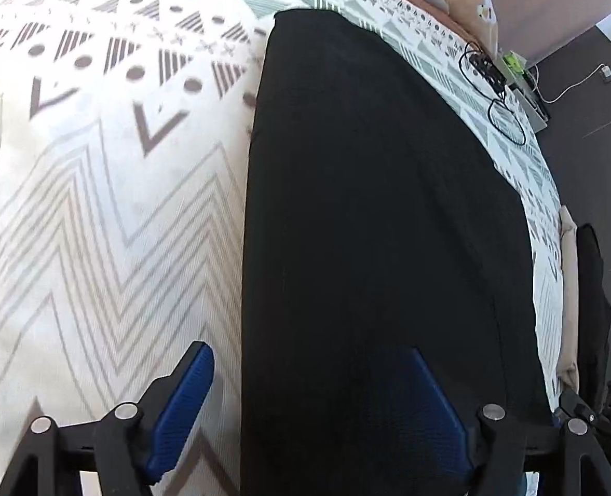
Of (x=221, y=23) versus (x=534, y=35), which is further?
(x=534, y=35)

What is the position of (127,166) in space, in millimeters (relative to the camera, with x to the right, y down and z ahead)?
(-103, -49, 164)

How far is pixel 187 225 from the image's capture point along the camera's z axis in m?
0.17

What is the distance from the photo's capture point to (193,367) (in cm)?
9.8

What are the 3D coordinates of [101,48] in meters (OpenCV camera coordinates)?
(-0.158, -0.159, 0.178)

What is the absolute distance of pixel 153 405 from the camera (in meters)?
0.07

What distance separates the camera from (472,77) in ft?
1.92

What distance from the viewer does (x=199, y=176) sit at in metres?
0.19

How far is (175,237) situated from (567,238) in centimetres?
72.8

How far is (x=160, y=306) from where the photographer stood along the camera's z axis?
150 millimetres

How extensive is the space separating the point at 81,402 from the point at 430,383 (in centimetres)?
15.1

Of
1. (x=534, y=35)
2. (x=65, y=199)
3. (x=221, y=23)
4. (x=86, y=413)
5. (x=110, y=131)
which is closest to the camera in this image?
(x=86, y=413)

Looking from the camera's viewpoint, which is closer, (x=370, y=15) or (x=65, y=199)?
(x=65, y=199)

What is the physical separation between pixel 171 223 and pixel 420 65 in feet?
1.64

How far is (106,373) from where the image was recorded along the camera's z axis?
0.12 m

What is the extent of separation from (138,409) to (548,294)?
54.0cm

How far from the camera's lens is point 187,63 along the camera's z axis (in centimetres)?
21.3

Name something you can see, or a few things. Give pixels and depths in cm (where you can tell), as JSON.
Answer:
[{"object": "bed", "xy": [49, 203], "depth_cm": 13.3}, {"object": "garment", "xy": [376, 235]}]
